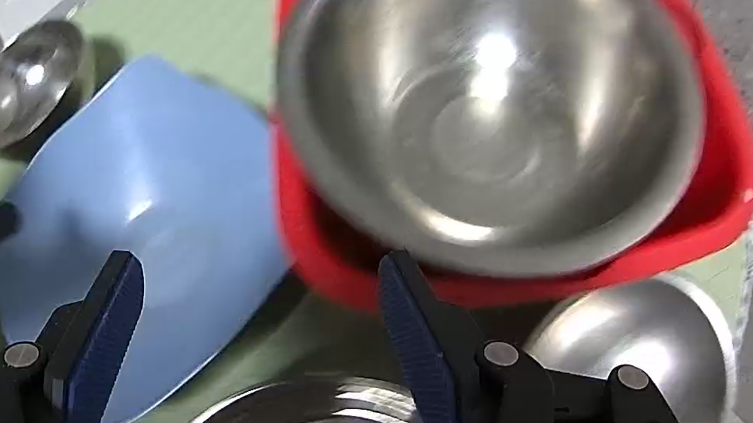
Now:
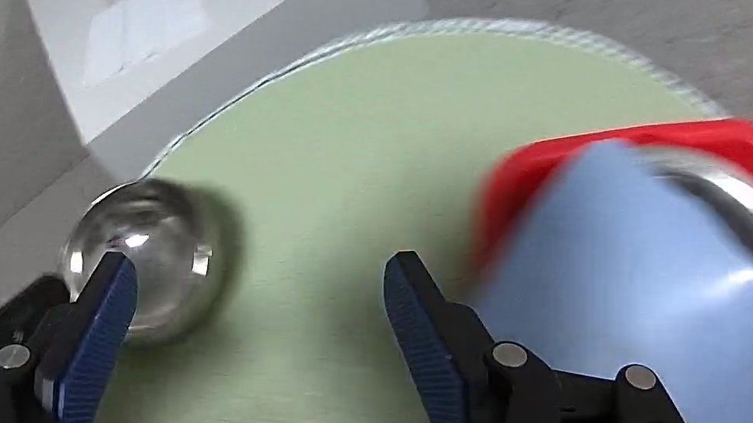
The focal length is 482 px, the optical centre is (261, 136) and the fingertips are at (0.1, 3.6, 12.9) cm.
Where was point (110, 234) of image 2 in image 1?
[11, 70]
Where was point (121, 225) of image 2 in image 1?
[21, 63]
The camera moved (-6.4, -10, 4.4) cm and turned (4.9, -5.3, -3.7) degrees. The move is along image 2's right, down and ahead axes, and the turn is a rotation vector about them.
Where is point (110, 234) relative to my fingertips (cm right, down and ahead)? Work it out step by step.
Same point in image 1: (11, 70)
Lens distortion: too large to triangulate
Estimated depth: about 33.7 cm
Right of the camera: about -11.1 cm
Down from the camera: about 7.2 cm
From the fingertips = (right, down, depth) - fingertips = (-11.1, 7.2, 33.7) - (0.1, 3.6, 12.9) = (-11.2, 3.6, 20.8) cm
Is that point where the fingertips would close? no
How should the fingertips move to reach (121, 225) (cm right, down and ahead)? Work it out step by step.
Same point in image 1: (21, 63)
Lens distortion: too large to triangulate
Estimated depth: about 33.6 cm
Right of the camera: about -10.2 cm
Down from the camera: about 6.5 cm
From the fingertips = (right, down, depth) - fingertips = (-10.2, 6.5, 33.6) - (0.1, 3.6, 12.9) = (-10.3, 2.9, 20.7) cm
Is that point where the fingertips would close? no
